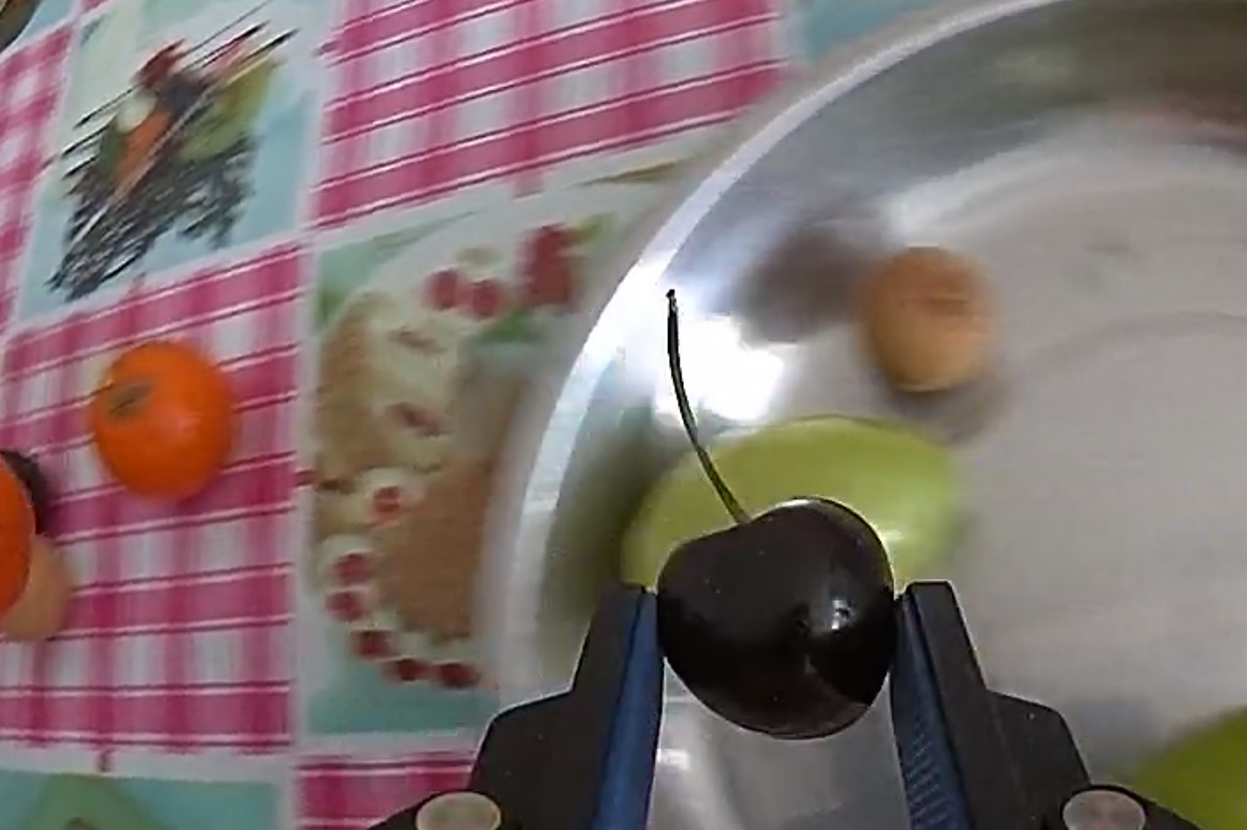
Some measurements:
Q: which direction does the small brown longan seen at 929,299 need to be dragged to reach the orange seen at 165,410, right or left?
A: left
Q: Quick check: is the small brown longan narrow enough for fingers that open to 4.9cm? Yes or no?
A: yes
